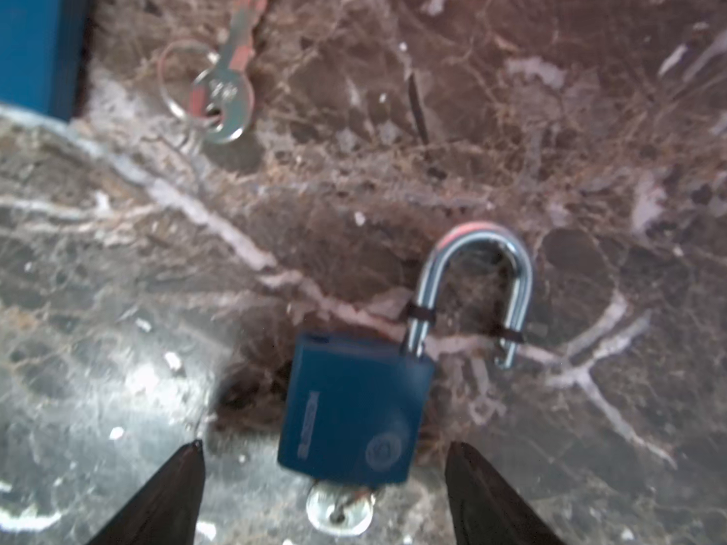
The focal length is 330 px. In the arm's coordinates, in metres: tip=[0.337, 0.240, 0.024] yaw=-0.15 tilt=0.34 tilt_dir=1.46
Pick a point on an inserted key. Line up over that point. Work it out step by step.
Inserted key: at (340, 514)
Where the gripper would land: (319, 462)
Gap right in the image ≈ 0.007 m
Gap up in the image ≈ -0.023 m
Image right, in the arm's axes = (cos(yaw), sin(yaw)) = (cos(-0.15), sin(-0.15)) = (0.989, -0.149)
Image up, in the arm's axes = (-sin(yaw), cos(yaw)) = (0.149, 0.989)
Move = gap right * image right + gap up * image up = 0.007 * (0.989, -0.149) + (-0.023) * (0.149, 0.989) = (0.003, -0.024) m
Target = tip + move = (0.337, 0.240) + (0.003, -0.024) = (0.340, 0.216) m
Distance to move = sqrt(0.003^2 + (-0.024)^2) = 0.024 m
Lined up before the move (within 0.02 m)? 0.024 >= 0.02, so no
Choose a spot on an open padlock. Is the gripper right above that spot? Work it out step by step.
Open padlock: at (350, 412)
Where the gripper would land: (319, 462)
Gap right in the image ≈ 0.008 m
Gap up in the image ≈ 0.017 m
Image right, in the arm's axes = (cos(yaw), sin(yaw)) = (cos(-0.15), sin(-0.15)) = (0.989, -0.149)
Image up, in the arm's axes = (-sin(yaw), cos(yaw)) = (0.149, 0.989)
Move = gap right * image right + gap up * image up = 0.008 * (0.989, -0.149) + 0.017 * (0.149, 0.989) = (0.010, 0.016) m
Target = tip + move = (0.337, 0.240) + (0.010, 0.016) = (0.347, 0.256) m
Distance to move = sqrt(0.010^2 + 0.016^2) = 0.019 m
Lined up (within 0.02 m)? 0.019 < 0.02, so yes
